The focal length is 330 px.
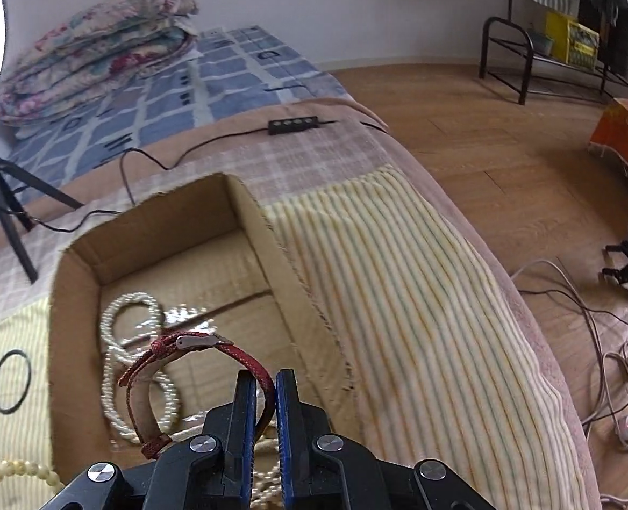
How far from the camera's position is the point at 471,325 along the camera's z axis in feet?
0.73

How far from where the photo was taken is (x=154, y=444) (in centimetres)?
10.4

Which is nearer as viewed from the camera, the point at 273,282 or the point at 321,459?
the point at 321,459

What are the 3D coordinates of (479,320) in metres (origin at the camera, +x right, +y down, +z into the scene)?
(0.126, 0.045, 0.225)

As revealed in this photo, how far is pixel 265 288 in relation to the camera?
0.827 feet

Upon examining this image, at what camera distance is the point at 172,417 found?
0.18m

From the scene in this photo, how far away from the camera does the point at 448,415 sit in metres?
0.18

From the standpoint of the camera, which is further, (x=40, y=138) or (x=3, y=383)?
(x=40, y=138)

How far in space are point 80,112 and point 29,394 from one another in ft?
2.97

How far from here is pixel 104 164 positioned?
1.585 ft

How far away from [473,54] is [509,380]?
2.02 metres

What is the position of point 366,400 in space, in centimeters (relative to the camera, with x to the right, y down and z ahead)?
(3.6, 9.1, 19.6)

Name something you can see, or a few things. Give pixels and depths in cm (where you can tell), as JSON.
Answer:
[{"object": "box", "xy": [78, 259], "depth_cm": 23.9}, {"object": "red-strapped watch", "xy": [186, 350]}, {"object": "wooden floor", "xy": [514, 151], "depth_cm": 95.8}]

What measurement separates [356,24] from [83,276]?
5.368 ft

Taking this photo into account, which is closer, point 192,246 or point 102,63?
point 192,246

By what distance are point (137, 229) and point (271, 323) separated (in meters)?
0.14

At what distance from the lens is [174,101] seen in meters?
0.63

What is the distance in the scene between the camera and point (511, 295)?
0.838 feet
